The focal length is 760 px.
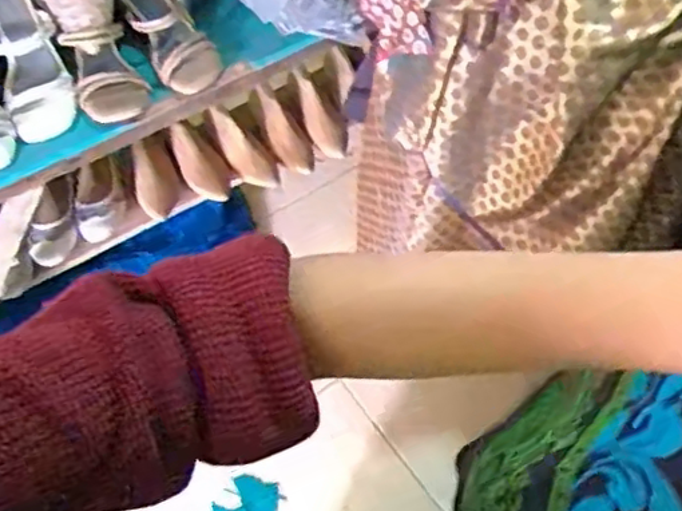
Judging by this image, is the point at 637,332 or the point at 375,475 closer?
the point at 637,332

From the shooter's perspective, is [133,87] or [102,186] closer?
[133,87]

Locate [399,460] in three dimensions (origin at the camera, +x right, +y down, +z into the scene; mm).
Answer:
(101, 355, 1308)

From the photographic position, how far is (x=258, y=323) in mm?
352

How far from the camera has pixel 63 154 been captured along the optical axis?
982 millimetres

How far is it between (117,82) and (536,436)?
0.742 metres

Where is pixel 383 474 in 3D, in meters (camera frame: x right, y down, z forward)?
(0.073, 0.377, 1.306)

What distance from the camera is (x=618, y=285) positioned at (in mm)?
290

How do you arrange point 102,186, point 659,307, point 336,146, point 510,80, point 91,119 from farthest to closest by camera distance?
point 336,146, point 102,186, point 91,119, point 510,80, point 659,307

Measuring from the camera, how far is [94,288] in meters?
0.325

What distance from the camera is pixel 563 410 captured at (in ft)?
1.589

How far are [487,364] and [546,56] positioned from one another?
0.598 meters

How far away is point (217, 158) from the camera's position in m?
1.435

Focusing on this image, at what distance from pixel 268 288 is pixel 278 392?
1.93 inches

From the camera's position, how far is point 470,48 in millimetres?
861

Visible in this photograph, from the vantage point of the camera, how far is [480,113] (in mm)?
948

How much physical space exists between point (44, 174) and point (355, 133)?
2.024 ft

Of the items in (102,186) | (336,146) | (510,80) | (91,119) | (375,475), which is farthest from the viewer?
(336,146)

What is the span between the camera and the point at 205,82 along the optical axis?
1.007 m

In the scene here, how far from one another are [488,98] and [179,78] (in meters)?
0.404

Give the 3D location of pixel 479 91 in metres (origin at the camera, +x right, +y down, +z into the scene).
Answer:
(0.169, -0.200, 0.914)

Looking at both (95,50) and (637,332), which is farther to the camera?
(95,50)
